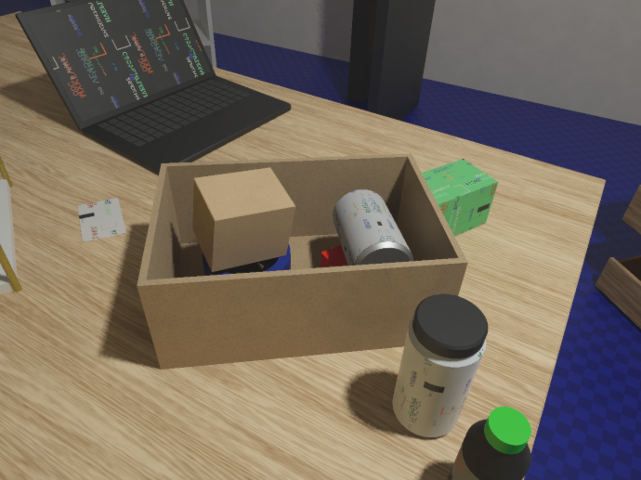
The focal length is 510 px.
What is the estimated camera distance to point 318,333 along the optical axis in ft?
1.686

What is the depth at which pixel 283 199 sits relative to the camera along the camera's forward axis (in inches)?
20.93

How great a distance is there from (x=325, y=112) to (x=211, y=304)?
1.959ft

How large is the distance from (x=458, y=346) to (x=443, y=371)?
28mm

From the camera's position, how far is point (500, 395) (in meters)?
0.504

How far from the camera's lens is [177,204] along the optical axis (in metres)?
0.622

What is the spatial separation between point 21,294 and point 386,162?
0.455 metres

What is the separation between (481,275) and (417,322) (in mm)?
268

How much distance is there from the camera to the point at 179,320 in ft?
1.557

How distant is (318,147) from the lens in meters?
0.869

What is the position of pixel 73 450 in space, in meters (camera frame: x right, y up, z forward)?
(-0.217, -0.185, 0.450)

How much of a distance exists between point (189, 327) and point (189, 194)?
0.637 ft

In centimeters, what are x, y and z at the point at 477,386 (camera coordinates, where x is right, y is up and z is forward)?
(16.0, -14.9, 51.1)

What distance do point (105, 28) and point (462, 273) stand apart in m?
0.772

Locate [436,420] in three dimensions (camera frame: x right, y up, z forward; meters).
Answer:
(0.101, -0.158, 0.443)

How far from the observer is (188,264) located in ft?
2.075

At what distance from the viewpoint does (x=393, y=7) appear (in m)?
1.775

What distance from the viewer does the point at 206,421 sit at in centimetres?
47.5
